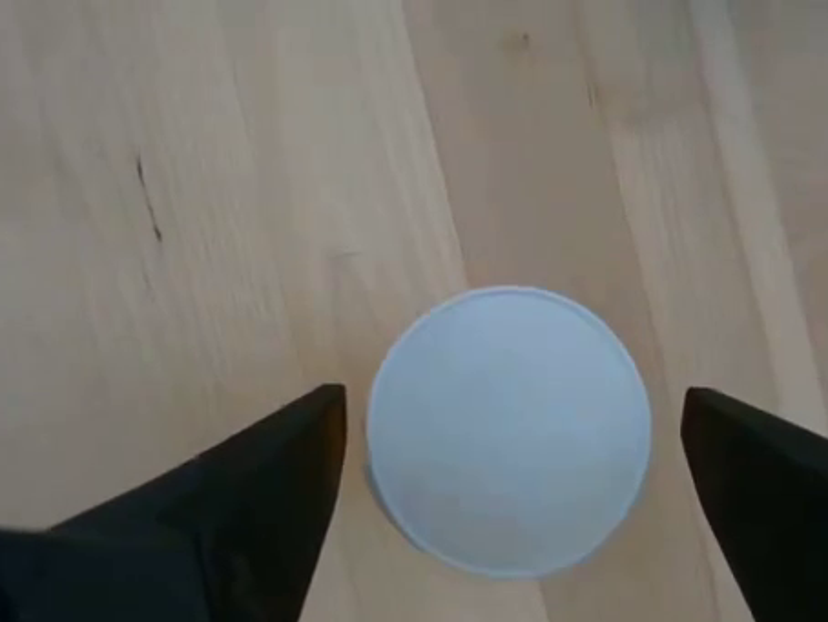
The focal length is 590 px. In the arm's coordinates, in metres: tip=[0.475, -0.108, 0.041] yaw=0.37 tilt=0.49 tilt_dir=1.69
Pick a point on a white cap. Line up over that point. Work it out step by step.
White cap: pixel (509, 414)
Spot straight below the gripper: (516, 426)
Gap right in the picture ≈ -0.007 m
Gap up in the picture ≈ 0.003 m
Picture right, in the arm's axes = (cos(yaw), sin(yaw)) = (cos(0.37), sin(0.37)) = (0.932, 0.362)
Picture up, in the arm's axes = (-sin(yaw), cos(yaw)) = (-0.362, 0.932)
Move = gap right × picture right + gap up × picture up = -0.007 × (0.932, 0.362) + 0.003 × (-0.362, 0.932) = (-0.008, 0.000) m
Target = tip + move = (0.475, -0.108) + (-0.008, 0.000) = (0.467, -0.108) m
Length of the move = √((-0.008)² + 0.000²) = 0.008 m
Already lined up (within 0.02 m)? 0.008 < 0.02, so yes
